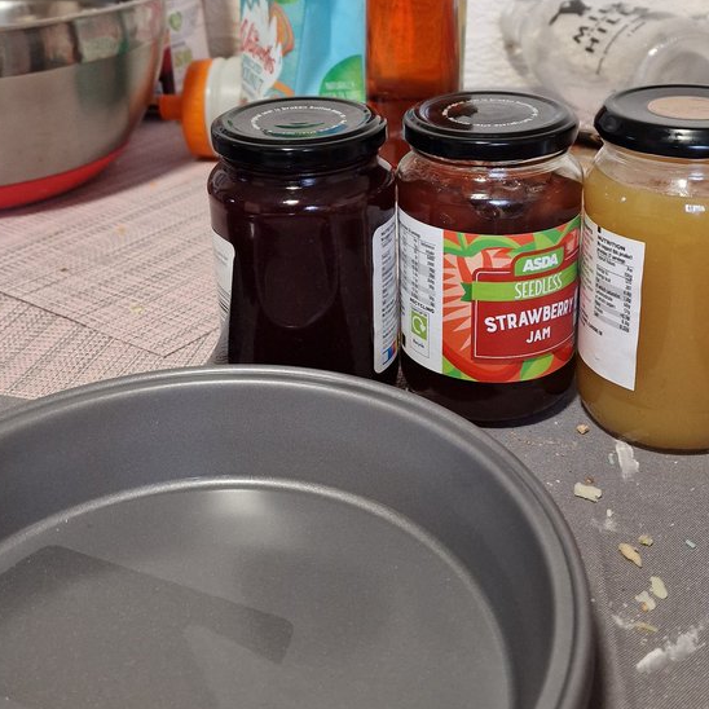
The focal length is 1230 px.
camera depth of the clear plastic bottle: 75.8 centimeters
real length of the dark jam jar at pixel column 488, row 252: 11.9 centimeters
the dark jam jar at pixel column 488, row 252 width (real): 6.3 centimeters
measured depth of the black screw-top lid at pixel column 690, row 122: 40.6 centimeters
